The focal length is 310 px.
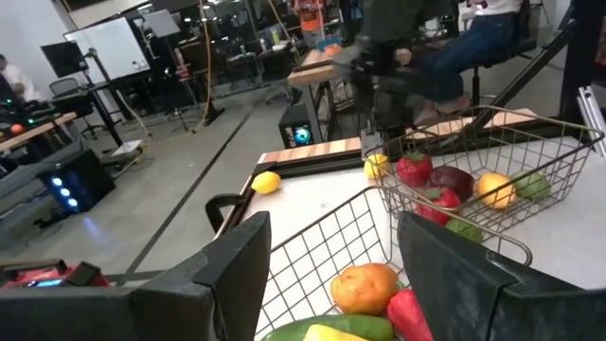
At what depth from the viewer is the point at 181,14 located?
4103mm

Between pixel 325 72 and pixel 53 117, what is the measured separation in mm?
2798

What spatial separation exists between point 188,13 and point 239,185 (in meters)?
2.881

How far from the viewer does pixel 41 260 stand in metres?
1.506

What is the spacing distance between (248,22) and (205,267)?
445.2cm

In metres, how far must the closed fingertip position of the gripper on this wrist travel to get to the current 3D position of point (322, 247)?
0.451

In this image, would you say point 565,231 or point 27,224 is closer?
point 565,231

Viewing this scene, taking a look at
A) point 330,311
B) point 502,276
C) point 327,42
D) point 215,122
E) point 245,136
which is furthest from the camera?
point 215,122

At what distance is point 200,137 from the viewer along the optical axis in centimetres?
402.6

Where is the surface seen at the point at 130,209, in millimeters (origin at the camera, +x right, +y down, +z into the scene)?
(-1570, 322, 2720)

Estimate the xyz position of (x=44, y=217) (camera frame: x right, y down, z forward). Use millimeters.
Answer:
(-2447, 407, 2832)

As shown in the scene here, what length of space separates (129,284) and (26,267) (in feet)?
1.674

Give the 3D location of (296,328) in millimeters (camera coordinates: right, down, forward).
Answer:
(-11, 186, 367)

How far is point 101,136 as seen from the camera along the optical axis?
4.429 meters

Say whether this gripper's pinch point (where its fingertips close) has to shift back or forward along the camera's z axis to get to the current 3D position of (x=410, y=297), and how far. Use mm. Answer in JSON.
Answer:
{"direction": "forward", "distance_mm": 238}

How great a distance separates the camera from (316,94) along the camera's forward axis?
2193 millimetres

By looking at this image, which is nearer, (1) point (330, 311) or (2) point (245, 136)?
(1) point (330, 311)

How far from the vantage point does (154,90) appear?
4.622m

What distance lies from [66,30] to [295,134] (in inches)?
161.44

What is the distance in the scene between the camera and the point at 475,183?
1.933 feet

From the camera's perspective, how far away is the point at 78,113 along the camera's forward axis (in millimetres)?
3409

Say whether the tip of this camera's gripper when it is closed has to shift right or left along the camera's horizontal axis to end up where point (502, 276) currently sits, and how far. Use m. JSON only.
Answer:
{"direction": "right", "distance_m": 0.030}

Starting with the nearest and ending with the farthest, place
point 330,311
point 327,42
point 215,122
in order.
point 330,311, point 327,42, point 215,122

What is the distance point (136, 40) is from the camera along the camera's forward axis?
13.507ft

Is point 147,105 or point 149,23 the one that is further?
point 147,105

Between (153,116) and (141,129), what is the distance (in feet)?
1.024

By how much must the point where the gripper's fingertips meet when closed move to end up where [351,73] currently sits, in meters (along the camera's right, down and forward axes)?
(0.061, -0.175, 0.367)
